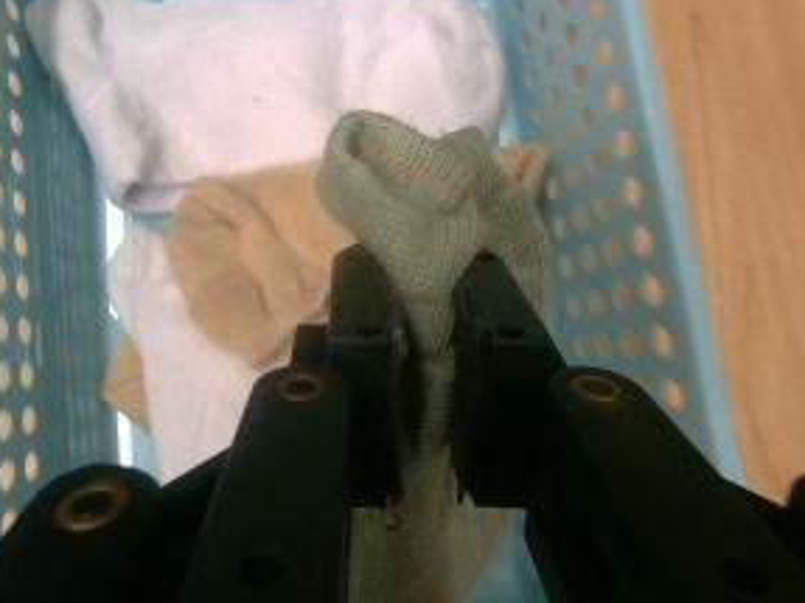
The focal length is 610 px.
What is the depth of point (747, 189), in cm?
26.3
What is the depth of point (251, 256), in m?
0.21
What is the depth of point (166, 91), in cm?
23.0
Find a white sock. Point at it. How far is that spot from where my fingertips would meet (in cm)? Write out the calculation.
Where the fingertips would meet: pixel (400, 301), depth: about 11.2 cm
White sock: pixel (211, 82), depth: about 23.3 cm
Ahead = object depth - fingertip depth = 23.3 - 11.2 = 12.1 cm
Right of the fingertips: about -6.3 cm
Down from the fingertips: about -7.7 cm
Straight-line distance = sqrt(ahead^2 + right^2 + down^2) = sqrt(12.1^2 + (-6.3)^2 + (-7.7)^2) = 15.7 cm
